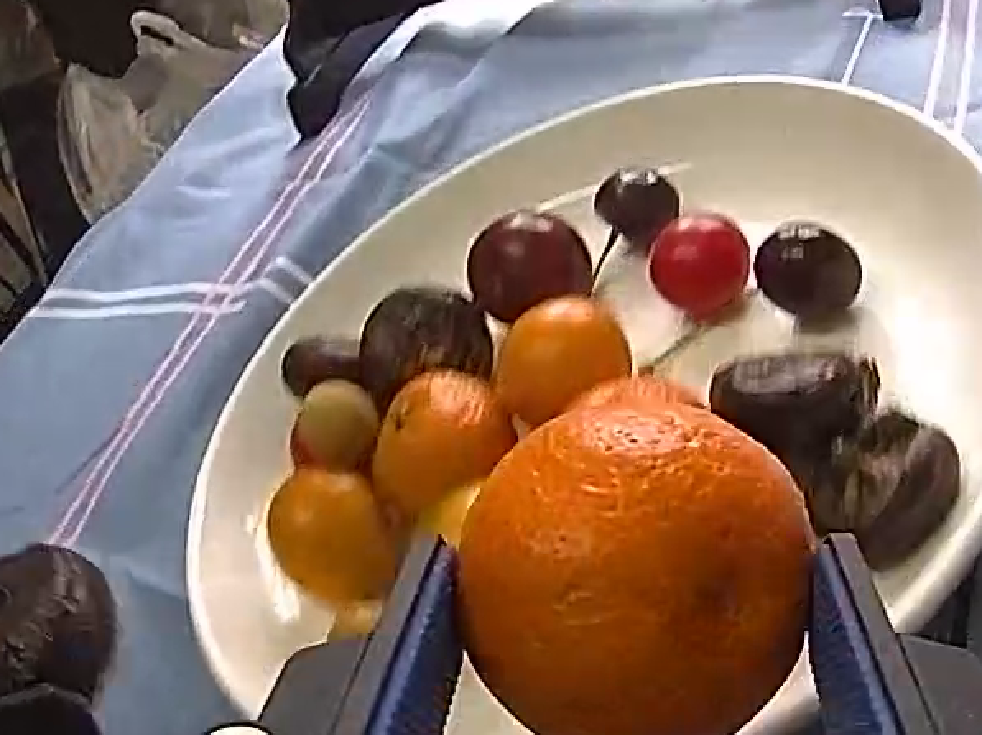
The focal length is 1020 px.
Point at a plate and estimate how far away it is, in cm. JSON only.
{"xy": [946, 318], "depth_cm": 26.1}
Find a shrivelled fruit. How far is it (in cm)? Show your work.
Position in the image: (426, 324)
Edges: (357, 357), (484, 321)
Size in the image = sqrt((484 - 357)^2 + (357 - 321)^2) = 132 px
Actual size: about 4.1 cm
Depth = focal length * actual size / size in the image = 1020 * 4.1 / 132 = 31.7 cm
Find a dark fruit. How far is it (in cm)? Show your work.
Position in the image: (527, 258)
Edges: (468, 284), (582, 241)
Size in the image = sqrt((582 - 468)^2 + (284 - 241)^2) = 122 px
Actual size: about 3.9 cm
Depth = focal length * actual size / size in the image = 1020 * 3.9 / 122 = 32.6 cm
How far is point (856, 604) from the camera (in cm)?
10.2
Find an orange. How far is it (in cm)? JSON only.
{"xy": [635, 548], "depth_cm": 10.6}
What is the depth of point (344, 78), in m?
0.587
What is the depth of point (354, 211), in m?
0.441
